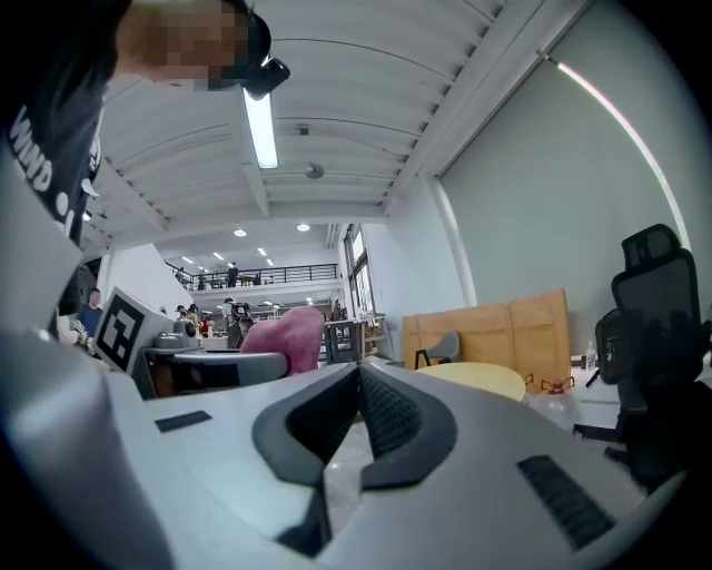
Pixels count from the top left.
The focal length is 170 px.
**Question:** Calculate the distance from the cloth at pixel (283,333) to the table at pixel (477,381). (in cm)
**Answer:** approx 87.4 cm

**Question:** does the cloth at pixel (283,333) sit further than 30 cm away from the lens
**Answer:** nope

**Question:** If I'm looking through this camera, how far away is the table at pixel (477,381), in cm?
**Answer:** Somewhere near 59.5 cm.

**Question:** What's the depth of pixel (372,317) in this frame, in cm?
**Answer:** Close to 273.1 cm.

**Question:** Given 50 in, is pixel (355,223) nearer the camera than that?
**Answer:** nope

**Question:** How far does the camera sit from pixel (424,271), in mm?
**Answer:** It's roughly 2081 mm from the lens.

